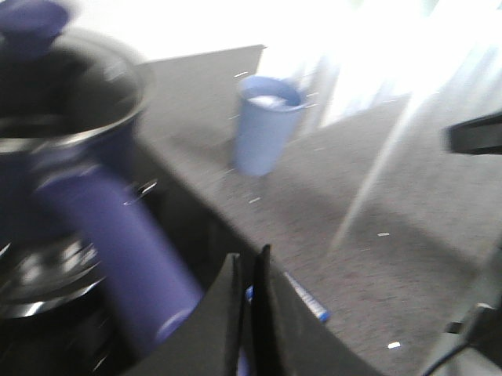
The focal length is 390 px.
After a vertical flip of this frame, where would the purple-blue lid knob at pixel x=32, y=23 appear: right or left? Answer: left
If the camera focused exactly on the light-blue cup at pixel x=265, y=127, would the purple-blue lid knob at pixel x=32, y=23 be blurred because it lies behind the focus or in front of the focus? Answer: in front of the focus
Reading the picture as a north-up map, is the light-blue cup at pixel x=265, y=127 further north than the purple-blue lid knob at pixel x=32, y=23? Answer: no
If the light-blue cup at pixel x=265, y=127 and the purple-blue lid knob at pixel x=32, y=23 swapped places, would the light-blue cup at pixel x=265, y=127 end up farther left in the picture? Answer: yes
